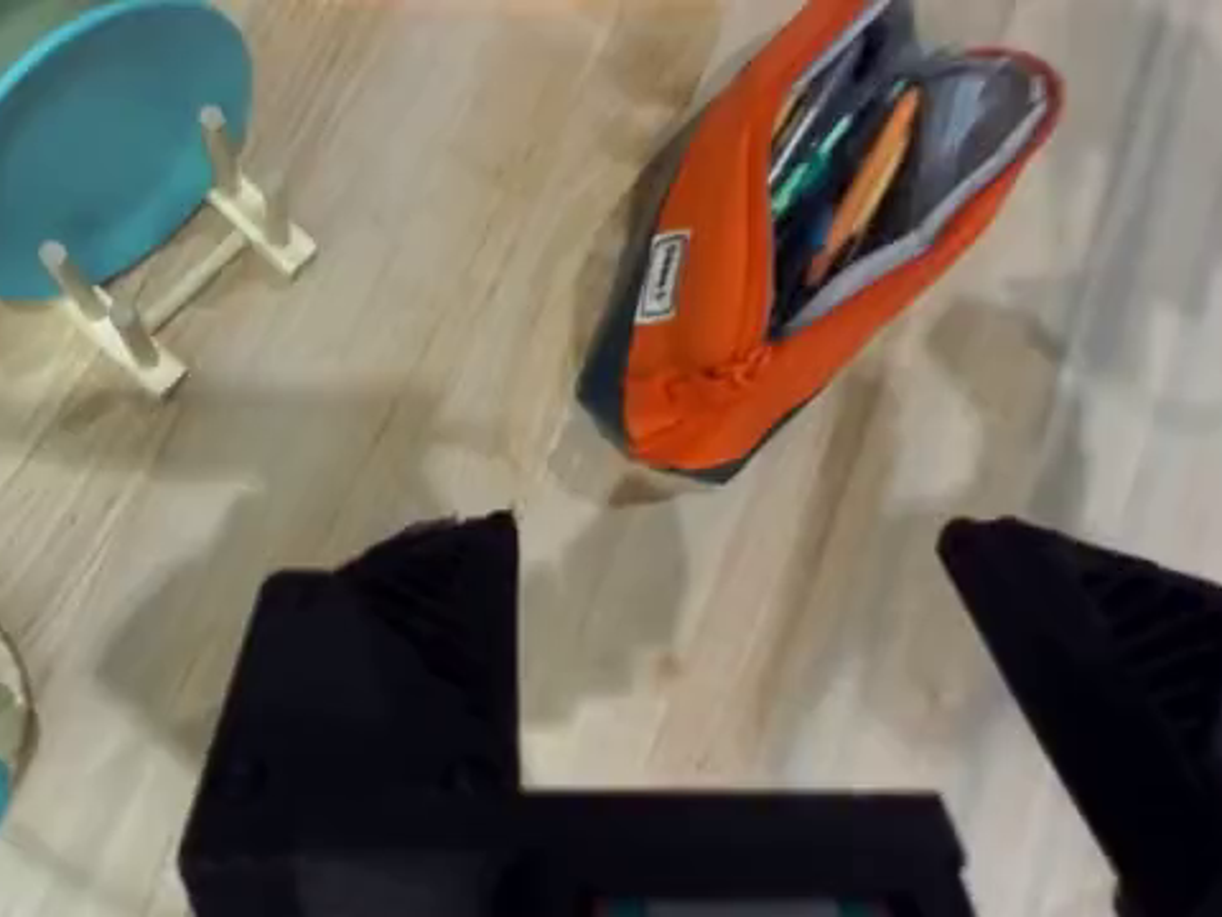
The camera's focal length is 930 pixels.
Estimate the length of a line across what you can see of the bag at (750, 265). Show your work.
Actual size ≈ 22.6 cm
Edge pixels: (598, 426), (954, 51)
Size in pixels = sqrt((954 - 598)^2 + (426 - 51)^2) = 517 px
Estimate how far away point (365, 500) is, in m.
0.366
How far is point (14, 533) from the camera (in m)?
0.333
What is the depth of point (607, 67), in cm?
41.1
